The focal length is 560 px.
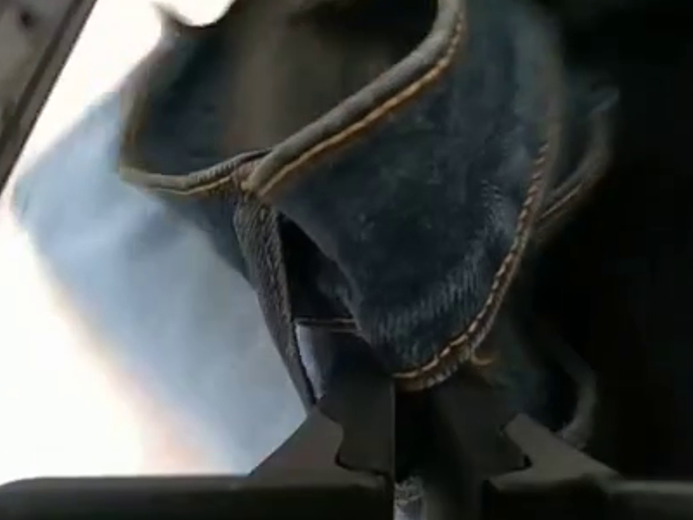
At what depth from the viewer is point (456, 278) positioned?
3.74 inches

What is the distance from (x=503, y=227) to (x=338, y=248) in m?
0.029

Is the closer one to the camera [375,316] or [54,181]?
[375,316]

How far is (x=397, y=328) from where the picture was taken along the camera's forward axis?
0.092 metres

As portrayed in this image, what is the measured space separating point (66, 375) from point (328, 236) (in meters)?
0.223

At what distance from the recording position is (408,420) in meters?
0.089

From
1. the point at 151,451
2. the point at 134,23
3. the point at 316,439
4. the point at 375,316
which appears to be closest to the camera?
the point at 316,439

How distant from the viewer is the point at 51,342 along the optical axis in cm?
27.3

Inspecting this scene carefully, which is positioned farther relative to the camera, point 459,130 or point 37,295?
point 37,295

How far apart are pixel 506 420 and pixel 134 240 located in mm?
269

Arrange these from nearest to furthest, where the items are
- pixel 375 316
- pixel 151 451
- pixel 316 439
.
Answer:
pixel 316 439, pixel 375 316, pixel 151 451

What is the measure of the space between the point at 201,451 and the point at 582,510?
0.776ft

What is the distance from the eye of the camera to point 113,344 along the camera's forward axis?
0.904 ft

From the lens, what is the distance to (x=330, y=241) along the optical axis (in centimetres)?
9.5

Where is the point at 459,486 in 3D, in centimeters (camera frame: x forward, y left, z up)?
(6.8, -1.4, -2.8)

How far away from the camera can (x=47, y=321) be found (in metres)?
0.278

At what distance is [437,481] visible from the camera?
0.078 metres

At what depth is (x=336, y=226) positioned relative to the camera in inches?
3.73

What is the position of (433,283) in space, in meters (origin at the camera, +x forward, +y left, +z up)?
(0.095, -0.015, -0.004)

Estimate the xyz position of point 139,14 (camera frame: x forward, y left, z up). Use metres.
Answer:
(0.388, 0.143, 0.169)

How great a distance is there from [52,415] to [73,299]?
5.9 centimetres

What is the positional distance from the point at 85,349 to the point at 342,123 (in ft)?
0.758

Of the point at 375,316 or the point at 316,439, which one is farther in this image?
the point at 375,316
